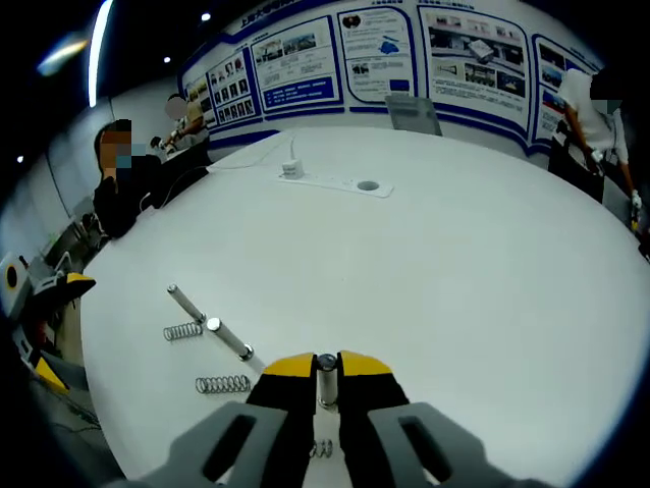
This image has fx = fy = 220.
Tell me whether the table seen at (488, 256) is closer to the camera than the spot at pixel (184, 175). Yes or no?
yes

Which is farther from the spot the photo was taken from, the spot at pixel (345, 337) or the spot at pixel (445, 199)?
spot at pixel (445, 199)

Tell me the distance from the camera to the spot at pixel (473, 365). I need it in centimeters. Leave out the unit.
12.9

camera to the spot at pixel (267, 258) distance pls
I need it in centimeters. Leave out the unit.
26.8

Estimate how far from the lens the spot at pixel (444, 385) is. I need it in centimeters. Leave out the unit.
12.4

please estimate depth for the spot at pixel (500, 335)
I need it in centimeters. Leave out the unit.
14.0

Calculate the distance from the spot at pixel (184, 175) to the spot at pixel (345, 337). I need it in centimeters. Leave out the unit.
70.1

